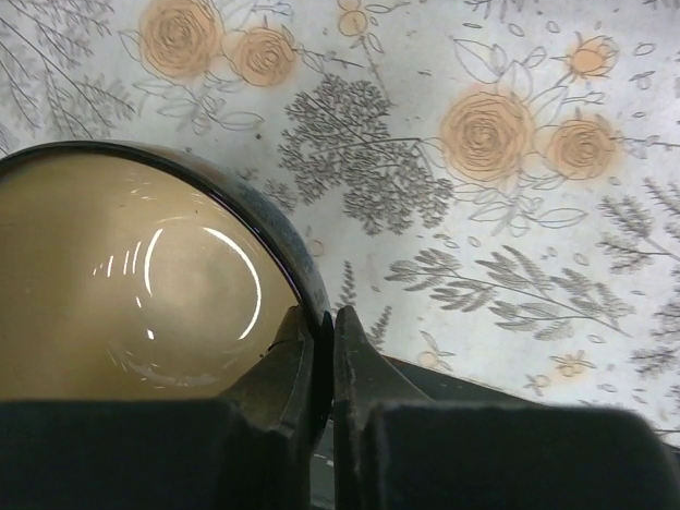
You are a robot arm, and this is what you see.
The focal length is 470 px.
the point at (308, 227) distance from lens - 8.5 inches.
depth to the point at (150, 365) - 6.9 inches.
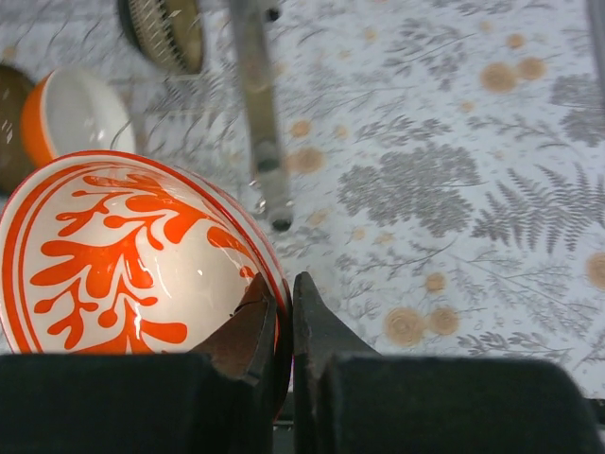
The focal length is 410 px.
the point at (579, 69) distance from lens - 18.8 inches.
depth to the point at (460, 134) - 18.1 inches.
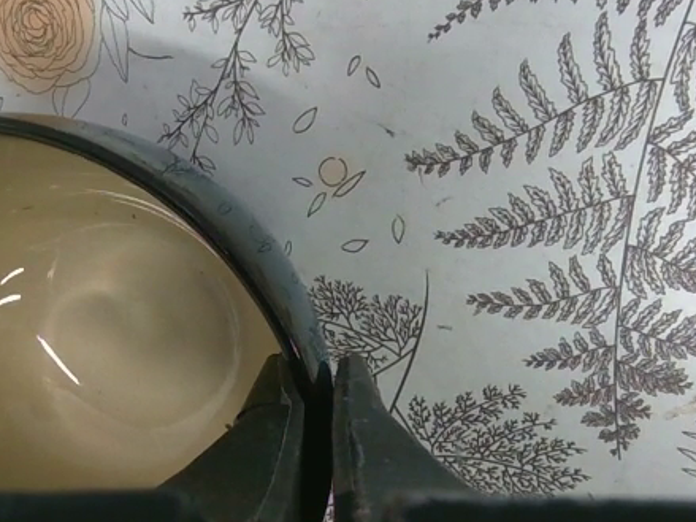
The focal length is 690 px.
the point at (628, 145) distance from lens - 5.9 inches.
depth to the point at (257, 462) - 3.4 inches.
